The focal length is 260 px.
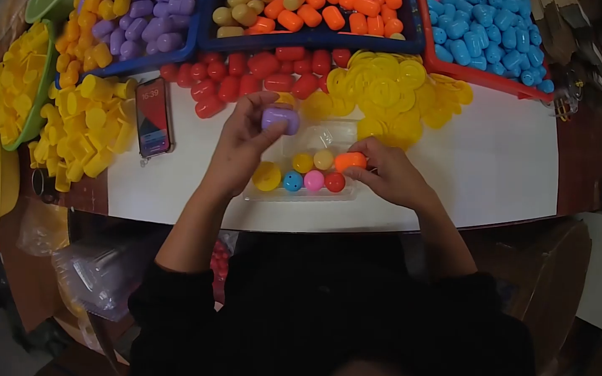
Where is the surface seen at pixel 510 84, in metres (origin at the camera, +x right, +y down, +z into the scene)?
(0.429, -0.205, 0.366)

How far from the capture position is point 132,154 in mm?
420

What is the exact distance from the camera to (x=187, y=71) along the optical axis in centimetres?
37.9

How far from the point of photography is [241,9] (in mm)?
338

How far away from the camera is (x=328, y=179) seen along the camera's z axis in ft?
1.257

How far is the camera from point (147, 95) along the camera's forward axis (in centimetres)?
40.4

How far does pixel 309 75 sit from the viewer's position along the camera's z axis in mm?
398

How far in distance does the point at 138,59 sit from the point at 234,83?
0.635 ft

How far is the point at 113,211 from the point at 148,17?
0.384 metres

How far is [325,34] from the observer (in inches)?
15.16

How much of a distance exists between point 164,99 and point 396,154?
404 mm

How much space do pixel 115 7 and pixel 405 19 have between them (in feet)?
1.682

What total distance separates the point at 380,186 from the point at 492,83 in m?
0.338

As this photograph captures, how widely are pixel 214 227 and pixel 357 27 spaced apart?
40.2cm

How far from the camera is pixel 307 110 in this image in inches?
16.52

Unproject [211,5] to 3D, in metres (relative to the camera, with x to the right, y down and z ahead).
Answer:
(-0.160, -0.313, 0.345)

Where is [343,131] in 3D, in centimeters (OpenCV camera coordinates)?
(7.1, -9.4, 42.1)

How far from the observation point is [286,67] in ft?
1.293
